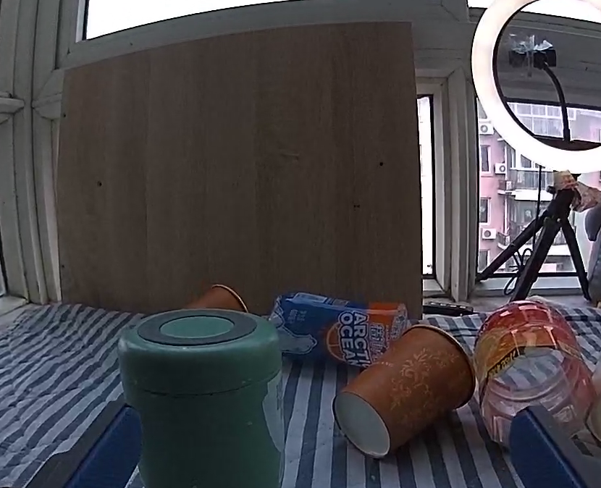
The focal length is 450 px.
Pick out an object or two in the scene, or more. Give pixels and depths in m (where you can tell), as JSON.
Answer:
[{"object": "wooden board", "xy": [241, 166], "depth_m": 0.591}, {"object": "lit ring light", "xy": [566, 76]}]

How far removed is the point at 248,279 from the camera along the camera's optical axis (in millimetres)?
595

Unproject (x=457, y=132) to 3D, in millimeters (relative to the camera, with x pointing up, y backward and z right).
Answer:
(161, -591, 218)

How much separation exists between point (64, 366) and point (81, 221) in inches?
11.15

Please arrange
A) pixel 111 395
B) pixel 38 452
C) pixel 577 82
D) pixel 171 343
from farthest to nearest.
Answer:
1. pixel 577 82
2. pixel 111 395
3. pixel 38 452
4. pixel 171 343

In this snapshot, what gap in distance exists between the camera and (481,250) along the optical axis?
651 millimetres

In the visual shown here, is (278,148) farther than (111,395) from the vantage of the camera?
Yes

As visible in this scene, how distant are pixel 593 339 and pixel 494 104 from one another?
0.33 meters

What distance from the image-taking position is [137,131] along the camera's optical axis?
0.61 metres

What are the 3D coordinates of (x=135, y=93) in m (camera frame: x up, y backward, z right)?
(0.229, -0.615, -0.249)

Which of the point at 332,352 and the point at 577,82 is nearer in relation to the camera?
the point at 332,352

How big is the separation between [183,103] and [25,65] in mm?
360

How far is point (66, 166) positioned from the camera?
639 mm

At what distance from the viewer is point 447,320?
1.677 ft

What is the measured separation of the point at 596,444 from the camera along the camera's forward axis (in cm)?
24.1

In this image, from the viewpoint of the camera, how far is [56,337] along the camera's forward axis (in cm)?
51.1

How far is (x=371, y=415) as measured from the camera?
0.843ft

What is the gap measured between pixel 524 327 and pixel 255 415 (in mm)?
199
